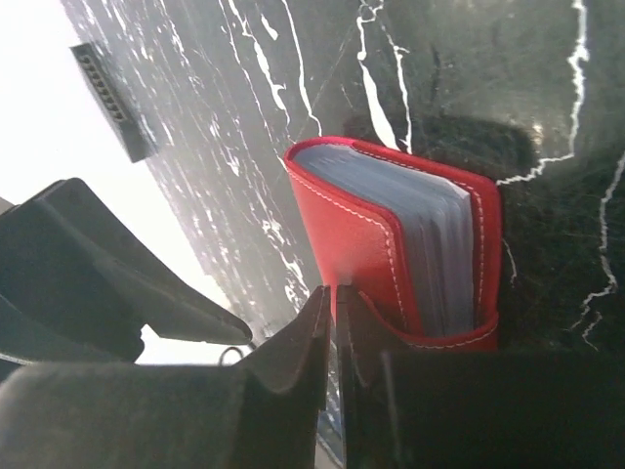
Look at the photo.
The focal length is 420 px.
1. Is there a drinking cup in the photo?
No, there is no drinking cup in the photo.
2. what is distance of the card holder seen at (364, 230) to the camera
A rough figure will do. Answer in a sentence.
It's about 12 centimeters away.
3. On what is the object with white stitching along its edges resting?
It is resting on a dark, marble-like surface with white veins.
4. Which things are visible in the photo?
The photo shows a red card holder with clear sleeves, a dark stone surface with white veins, black gripper parts and a dark slotted strip.
